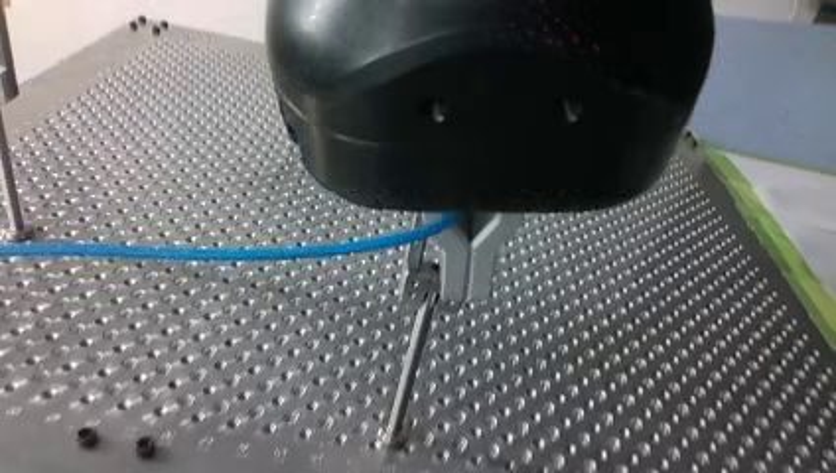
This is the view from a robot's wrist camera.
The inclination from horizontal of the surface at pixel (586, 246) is 0 degrees.
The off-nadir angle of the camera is 58 degrees.
